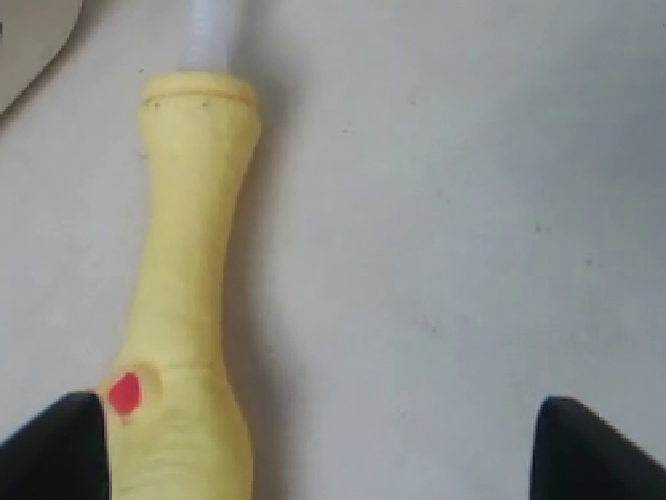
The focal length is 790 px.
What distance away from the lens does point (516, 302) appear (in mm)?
252

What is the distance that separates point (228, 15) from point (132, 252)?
0.088m

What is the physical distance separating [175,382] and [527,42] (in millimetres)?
167

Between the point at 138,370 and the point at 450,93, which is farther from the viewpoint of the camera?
the point at 450,93

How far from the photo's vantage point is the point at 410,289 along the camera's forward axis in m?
0.256

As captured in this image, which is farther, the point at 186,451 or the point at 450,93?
the point at 450,93

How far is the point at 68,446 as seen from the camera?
0.328 feet

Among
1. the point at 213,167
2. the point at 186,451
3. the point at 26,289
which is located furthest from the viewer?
the point at 26,289

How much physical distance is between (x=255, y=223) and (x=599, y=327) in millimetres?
116

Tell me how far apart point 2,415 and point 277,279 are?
99 millimetres

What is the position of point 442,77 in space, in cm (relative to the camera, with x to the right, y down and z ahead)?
(3.8, -6.0, 27.7)

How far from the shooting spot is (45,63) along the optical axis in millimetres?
280

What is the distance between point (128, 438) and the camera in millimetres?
222

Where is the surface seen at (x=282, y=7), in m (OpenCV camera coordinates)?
(-0.019, -0.090, 0.291)

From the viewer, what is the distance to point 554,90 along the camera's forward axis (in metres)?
0.272

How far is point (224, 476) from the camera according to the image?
0.215m

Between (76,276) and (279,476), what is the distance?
0.317ft

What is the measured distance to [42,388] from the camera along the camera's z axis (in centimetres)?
25.7

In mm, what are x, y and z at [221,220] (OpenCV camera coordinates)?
(-35, -9, 244)

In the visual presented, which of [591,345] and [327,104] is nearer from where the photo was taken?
[591,345]

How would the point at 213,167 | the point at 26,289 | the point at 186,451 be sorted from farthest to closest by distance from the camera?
the point at 26,289
the point at 213,167
the point at 186,451

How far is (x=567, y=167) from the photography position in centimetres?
26.3

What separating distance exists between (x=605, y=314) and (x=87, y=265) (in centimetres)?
17.1
